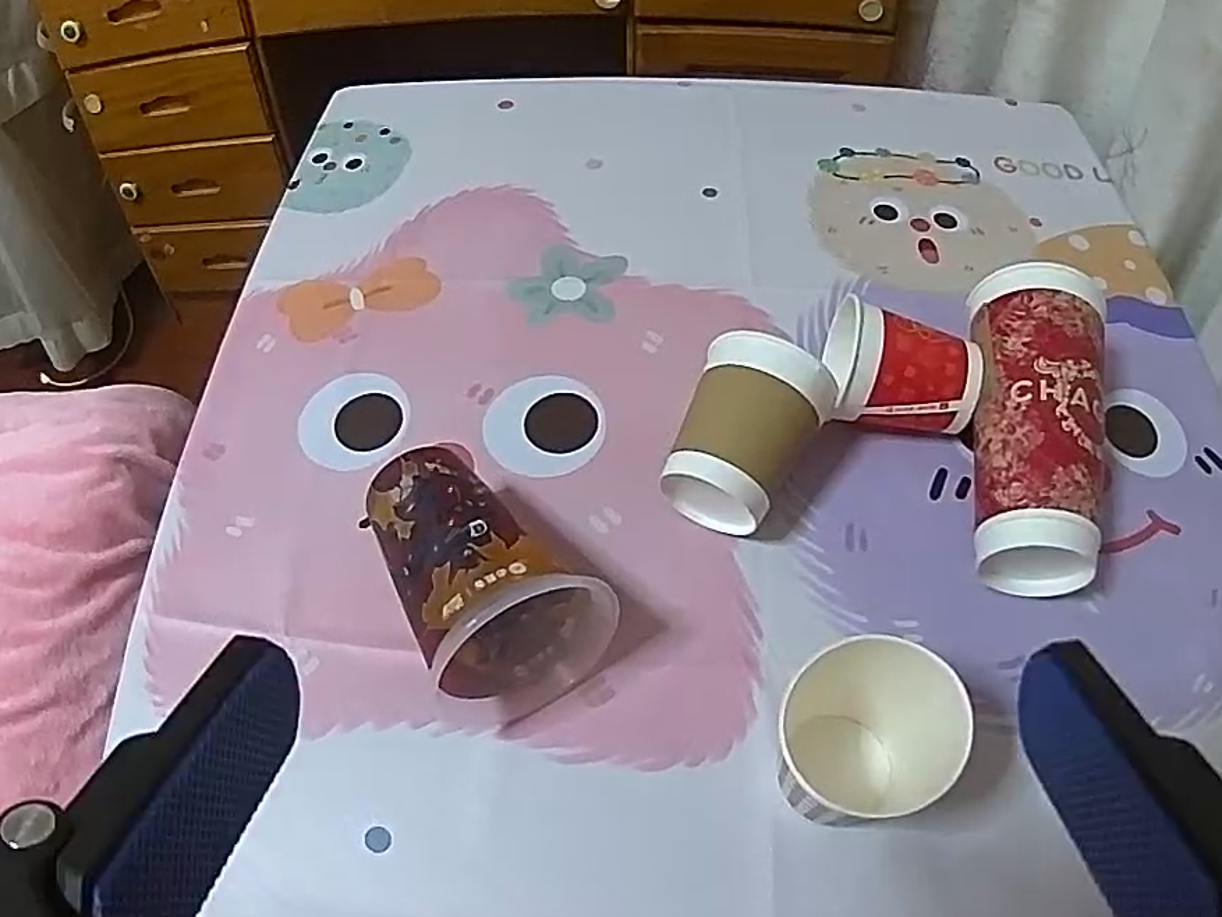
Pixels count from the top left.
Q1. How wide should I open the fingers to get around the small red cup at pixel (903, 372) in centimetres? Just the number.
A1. 6.2

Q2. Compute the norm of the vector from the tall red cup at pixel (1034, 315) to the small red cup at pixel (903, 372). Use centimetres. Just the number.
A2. 8.5

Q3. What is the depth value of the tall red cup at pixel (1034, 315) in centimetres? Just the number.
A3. 44.5

